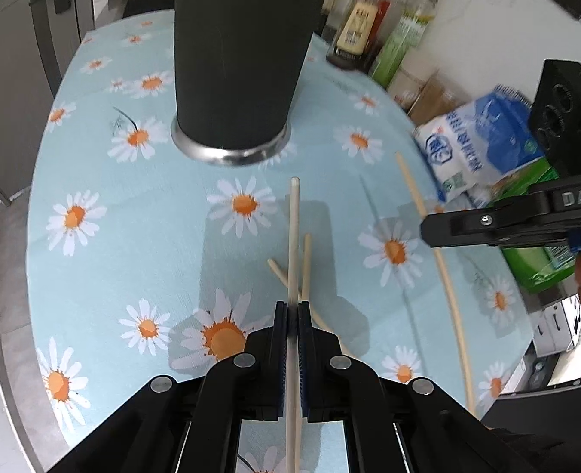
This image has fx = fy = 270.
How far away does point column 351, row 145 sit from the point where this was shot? approximately 269 millimeters
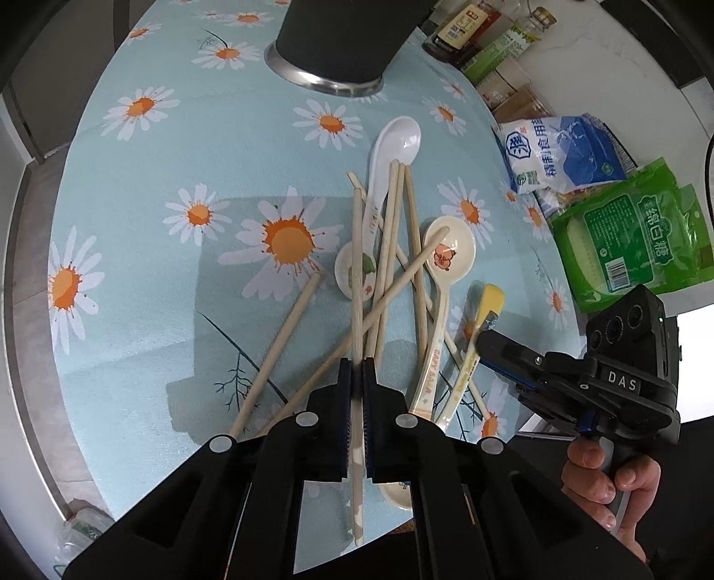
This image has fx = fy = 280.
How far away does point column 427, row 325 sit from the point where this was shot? approximately 166 millimeters
